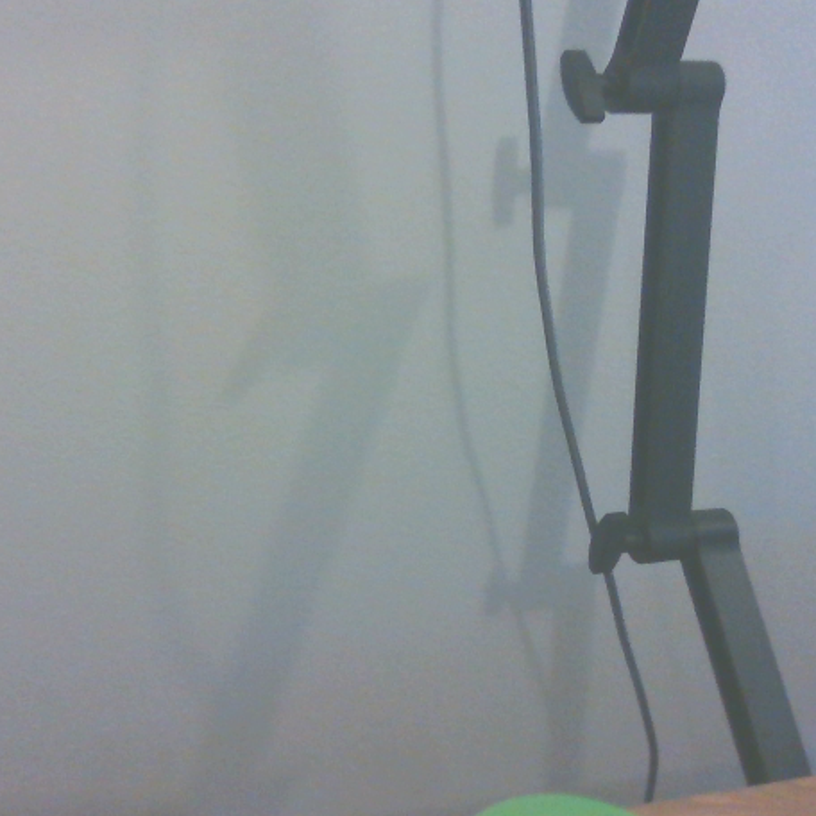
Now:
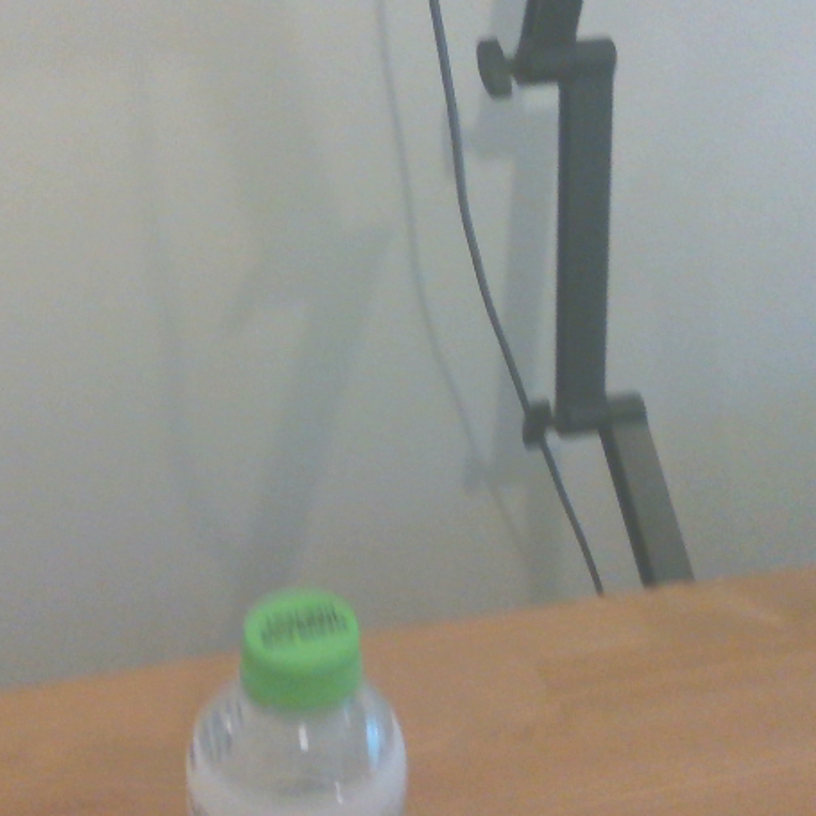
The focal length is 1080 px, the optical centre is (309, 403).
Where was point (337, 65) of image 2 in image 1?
[383, 81]
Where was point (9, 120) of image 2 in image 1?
out of view
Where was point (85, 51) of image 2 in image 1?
[85, 36]
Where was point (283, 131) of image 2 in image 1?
[313, 154]
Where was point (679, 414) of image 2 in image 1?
hidden
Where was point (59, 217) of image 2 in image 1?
[36, 236]
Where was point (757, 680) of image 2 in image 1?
out of view
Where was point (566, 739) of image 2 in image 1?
out of view
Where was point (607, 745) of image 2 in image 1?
out of view
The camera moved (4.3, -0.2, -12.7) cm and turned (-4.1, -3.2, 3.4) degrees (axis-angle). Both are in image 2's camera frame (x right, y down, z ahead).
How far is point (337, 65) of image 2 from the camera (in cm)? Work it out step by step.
In image 1: (383, 81)
Lens distortion: small
With the camera's turn undone = (383, 81) rotated by (4.1, 3.2, -3.4) degrees = (424, -13)
Disparity in x = 424 − 337 = 87 px
Pixels from centre = 424 − 309 = 115 px
Depth = (focal length × move right − pixels from centre × move ahead) ÷ disparity = (1080 × 4.3 − 115 × (-12.7)) ÷ 87 = (4644 − (-1460.5)) ÷ 87 = 6104.5 ÷ 87 = 70.2 cm
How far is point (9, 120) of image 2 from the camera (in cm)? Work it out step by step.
In image 1: out of view, so can't triangulate
Estimated depth ≈ 68.1 cm
